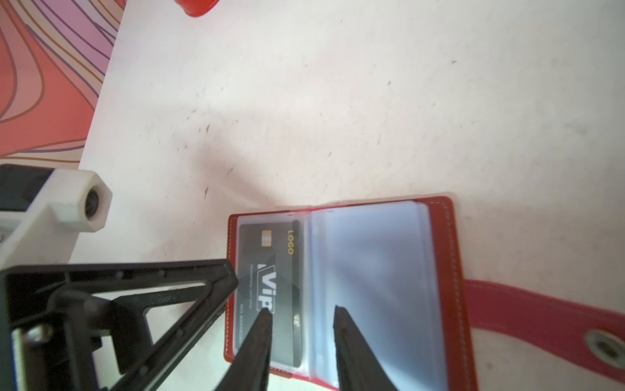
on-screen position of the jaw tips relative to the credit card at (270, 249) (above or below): below
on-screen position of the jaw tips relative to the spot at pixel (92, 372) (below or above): above
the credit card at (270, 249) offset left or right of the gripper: 2.4 centimetres left
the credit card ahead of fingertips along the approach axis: 6.5 centimetres
